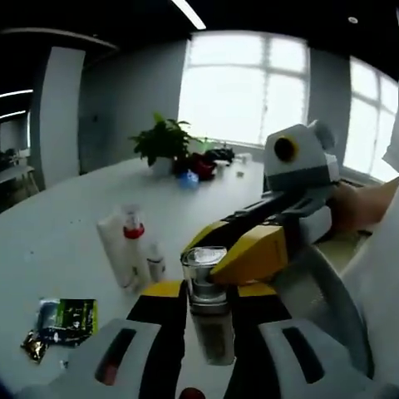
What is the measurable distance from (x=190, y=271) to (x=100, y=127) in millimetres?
3327

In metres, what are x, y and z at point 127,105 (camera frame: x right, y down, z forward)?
(-1.154, -1.514, 2.357)

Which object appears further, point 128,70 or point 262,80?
point 128,70

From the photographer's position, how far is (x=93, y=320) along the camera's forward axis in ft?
0.735

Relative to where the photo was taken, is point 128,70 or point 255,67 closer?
point 255,67

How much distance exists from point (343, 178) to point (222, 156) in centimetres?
176.0

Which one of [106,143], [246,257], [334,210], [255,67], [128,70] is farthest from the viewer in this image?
[106,143]

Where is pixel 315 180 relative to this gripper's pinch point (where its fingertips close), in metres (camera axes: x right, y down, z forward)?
(0.107, -0.073, 0.015)

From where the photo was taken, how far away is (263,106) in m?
1.900

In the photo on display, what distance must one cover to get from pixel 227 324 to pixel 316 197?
0.383ft

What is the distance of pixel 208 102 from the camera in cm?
209.4

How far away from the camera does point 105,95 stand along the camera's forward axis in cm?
236.0

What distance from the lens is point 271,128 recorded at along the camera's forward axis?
1.971 m

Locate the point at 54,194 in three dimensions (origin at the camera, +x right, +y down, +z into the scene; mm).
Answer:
(-790, -37, 715)

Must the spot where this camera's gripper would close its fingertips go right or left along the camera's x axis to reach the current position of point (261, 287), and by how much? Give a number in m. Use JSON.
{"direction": "right", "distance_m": 0.035}

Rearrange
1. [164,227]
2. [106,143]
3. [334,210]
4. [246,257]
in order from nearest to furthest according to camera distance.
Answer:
[246,257]
[334,210]
[164,227]
[106,143]

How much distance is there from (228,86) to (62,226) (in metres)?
2.306

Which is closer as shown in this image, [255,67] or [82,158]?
[255,67]

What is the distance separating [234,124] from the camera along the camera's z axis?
210.6 centimetres

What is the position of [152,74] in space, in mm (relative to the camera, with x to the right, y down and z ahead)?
(-721, -1899, 2106)

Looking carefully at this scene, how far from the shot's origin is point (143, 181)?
94.6 cm

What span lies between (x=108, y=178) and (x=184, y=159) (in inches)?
18.96

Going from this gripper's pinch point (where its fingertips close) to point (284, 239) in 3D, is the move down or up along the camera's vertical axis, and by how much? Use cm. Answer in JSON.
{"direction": "up", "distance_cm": 3.2}

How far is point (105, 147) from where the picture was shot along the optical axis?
2694 mm

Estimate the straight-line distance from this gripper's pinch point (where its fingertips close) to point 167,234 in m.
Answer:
0.407

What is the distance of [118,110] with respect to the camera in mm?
2420

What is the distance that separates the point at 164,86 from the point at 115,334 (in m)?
2.734
